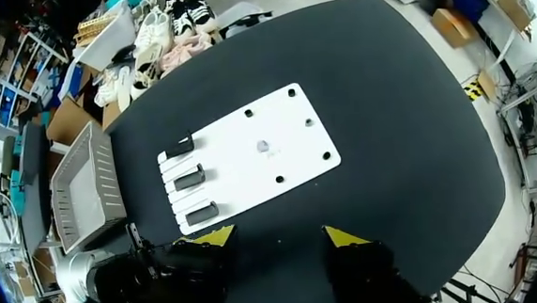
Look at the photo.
How far back from the lens is the board at (258, 153)?
Options: 0.15 m | 0.31 m
Answer: 0.31 m
Measured side to side, is the board at (258, 153) larger than 0.07 m?
Options: Yes | No
Answer: Yes
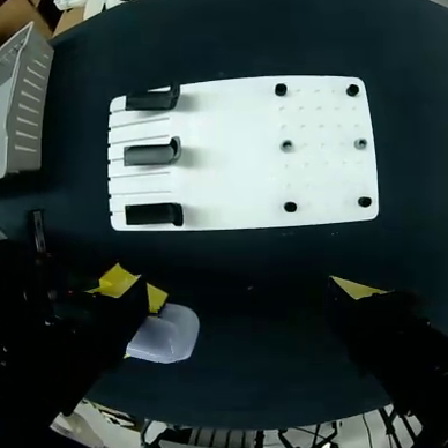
How far back from the lens is the board at (232, 121)?
Options: 0.05 m | 0.24 m | 0.08 m | 0.14 m
Answer: 0.24 m
